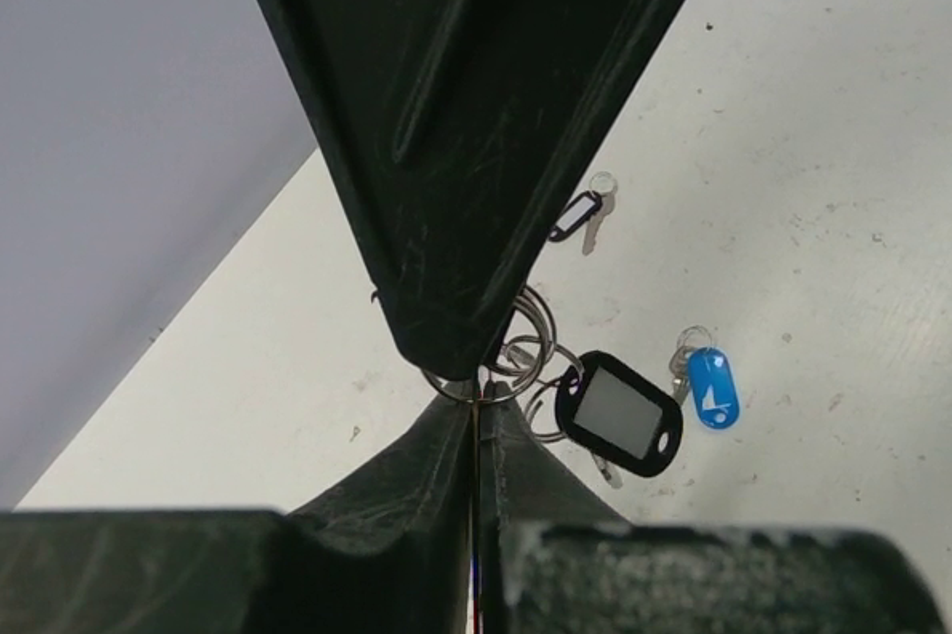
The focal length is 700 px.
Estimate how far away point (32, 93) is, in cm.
55.2
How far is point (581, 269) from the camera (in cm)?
46.5
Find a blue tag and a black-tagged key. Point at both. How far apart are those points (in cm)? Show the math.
Blue tag: pixel (709, 365), depth: about 38.3 cm
Black-tagged key: pixel (591, 205), depth: about 49.0 cm
Offset across the image: about 11.7 cm
Depth offset = 49.0 - 38.3 = 10.7 cm
Distance = sqrt(offset across the image^2 + depth offset^2) = sqrt(11.7^2 + 10.7^2) = 15.9 cm
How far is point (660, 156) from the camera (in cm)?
49.0
